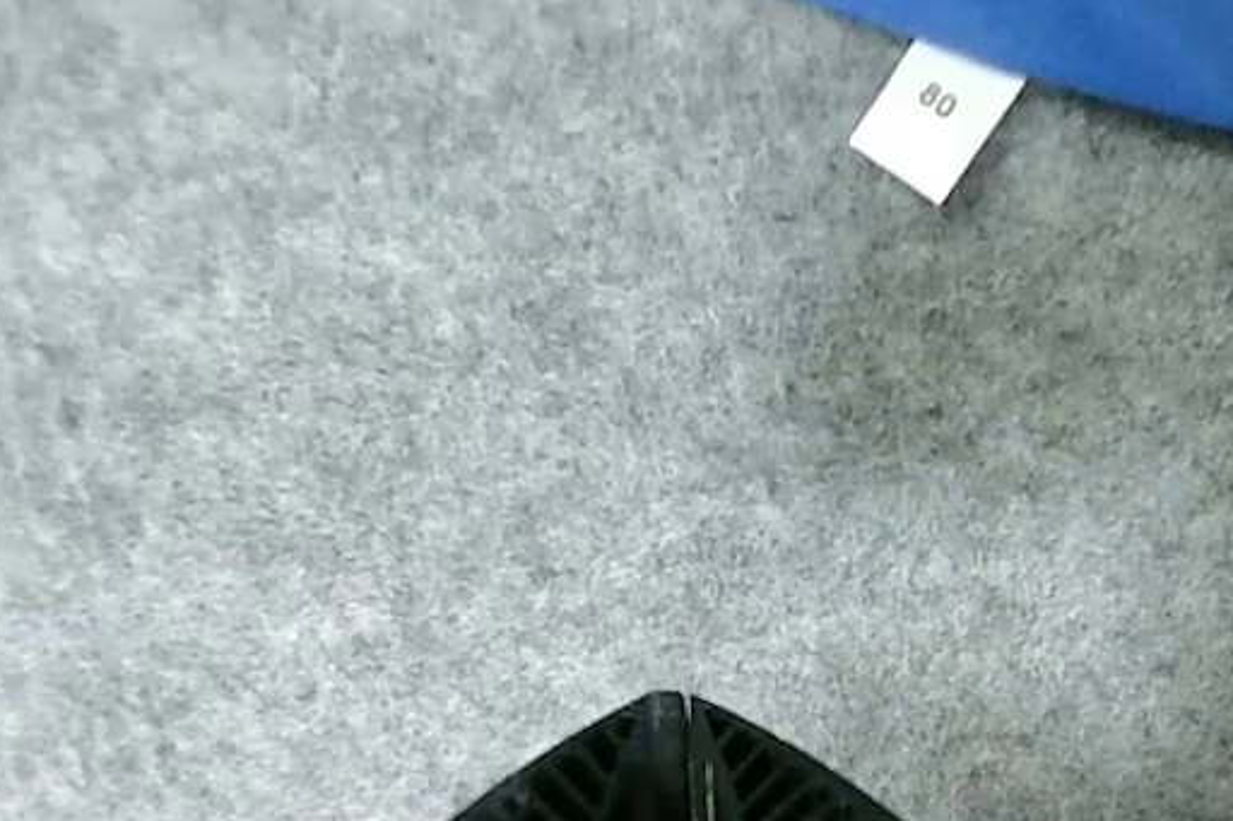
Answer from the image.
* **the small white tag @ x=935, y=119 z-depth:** 14 cm.
